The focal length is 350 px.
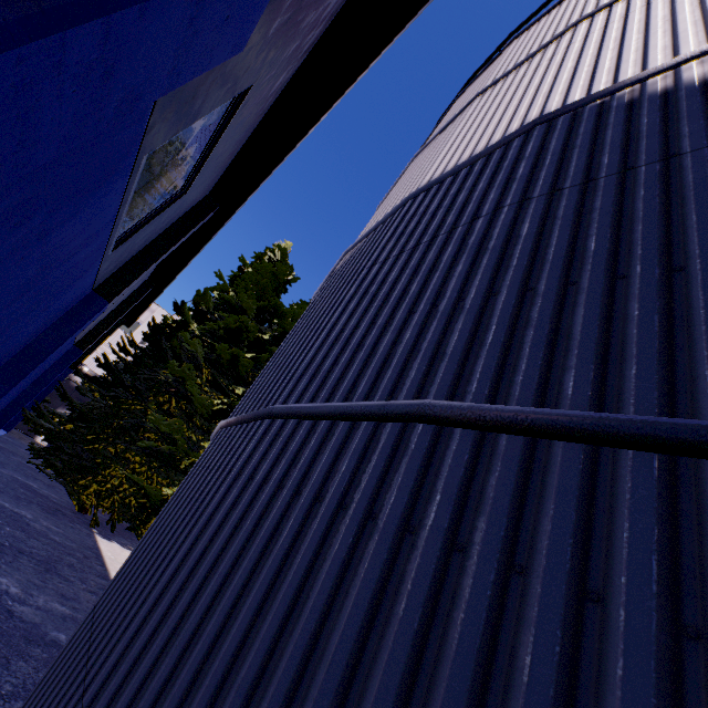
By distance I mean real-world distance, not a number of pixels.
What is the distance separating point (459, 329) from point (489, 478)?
2.80ft

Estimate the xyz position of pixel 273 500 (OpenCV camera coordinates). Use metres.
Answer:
(-0.44, 0.80, 1.94)

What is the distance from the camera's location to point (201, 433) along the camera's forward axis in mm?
14141

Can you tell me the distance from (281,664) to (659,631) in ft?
3.77

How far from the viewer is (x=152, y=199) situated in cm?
757

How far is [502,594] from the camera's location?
1025mm

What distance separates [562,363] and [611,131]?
2.08 m

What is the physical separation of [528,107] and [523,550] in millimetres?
4298

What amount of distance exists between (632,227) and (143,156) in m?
5.61

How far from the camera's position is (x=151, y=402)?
1164cm

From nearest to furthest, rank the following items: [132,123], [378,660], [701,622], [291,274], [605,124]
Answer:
1. [701,622]
2. [378,660]
3. [605,124]
4. [132,123]
5. [291,274]

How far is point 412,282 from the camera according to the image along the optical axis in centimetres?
266

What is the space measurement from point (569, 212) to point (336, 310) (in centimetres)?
196

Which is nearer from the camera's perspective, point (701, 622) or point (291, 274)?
point (701, 622)

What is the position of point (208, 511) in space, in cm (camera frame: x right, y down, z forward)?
(-96, 104, 234)

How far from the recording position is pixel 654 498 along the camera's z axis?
3.25 feet

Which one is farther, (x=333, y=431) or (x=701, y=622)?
(x=333, y=431)

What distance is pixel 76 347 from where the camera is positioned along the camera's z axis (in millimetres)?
17219

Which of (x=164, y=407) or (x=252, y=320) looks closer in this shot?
(x=164, y=407)

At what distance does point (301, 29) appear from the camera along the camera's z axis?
5754 millimetres

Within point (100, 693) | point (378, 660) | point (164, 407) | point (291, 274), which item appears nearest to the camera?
point (378, 660)

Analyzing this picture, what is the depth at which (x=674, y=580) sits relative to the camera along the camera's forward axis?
0.87 m

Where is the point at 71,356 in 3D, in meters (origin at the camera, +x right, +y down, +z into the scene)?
(-13.60, 0.13, 17.03)
